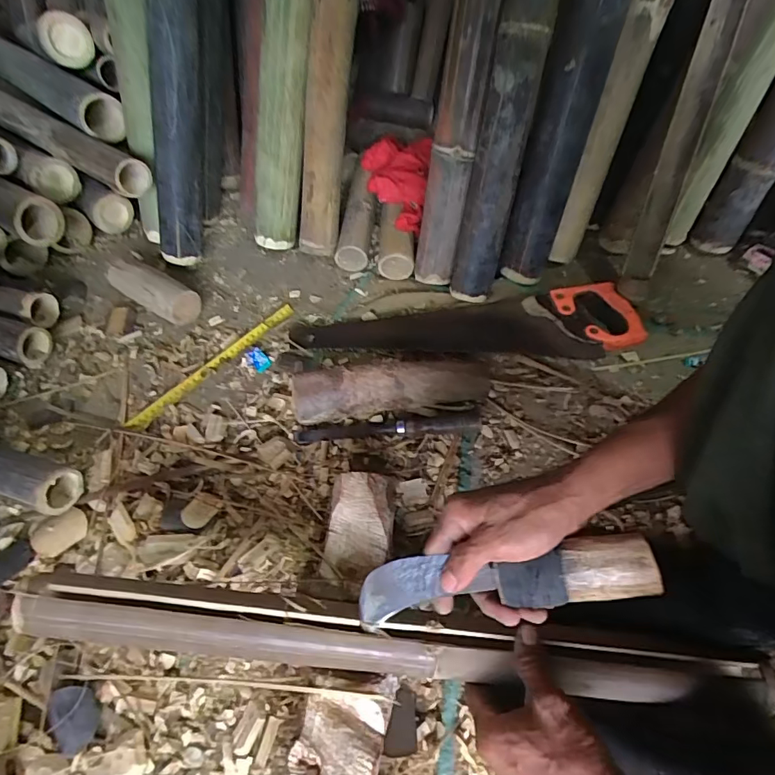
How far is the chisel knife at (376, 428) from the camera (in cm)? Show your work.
Edge pixels: (293, 435), (481, 419)
Real span parallel to the image plane ≈ 24.6 cm
Apparent span = √((481 − 293)² + (435 − 419)²) = 189 px
Focal length ≈ 470 px
Depth = focal length × real span / apparent span = 470 × 24.6 / 189 = 61.2 cm
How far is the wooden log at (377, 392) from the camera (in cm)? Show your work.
Edge pixels: (290, 401), (487, 373)
Real span parallel to the image plane ≈ 25.9 cm
Apparent span = √((487 − 290)² + (401 − 373)²) = 199 px
Depth = focal length × real span / apparent span = 470 × 25.9 / 199 = 61.2 cm
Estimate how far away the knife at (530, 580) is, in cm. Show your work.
Edge pixels: (358, 598), (655, 561)
Real span parallel to the image plane ≈ 23.8 cm
Apparent span = √((655 − 358)² + (598 − 561)²) = 299 px
Depth = focal length × real span / apparent span = 470 × 23.8 / 299 = 37.4 cm
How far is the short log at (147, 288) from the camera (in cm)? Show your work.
Edge pixels: (108, 264), (198, 317)
Real span parallel to the image plane ≈ 16.3 cm
Apparent span = √((198 − 108)² + (317 − 264)²) = 104 px
Depth = focal length × real span / apparent span = 470 × 16.3 / 104 = 73.7 cm
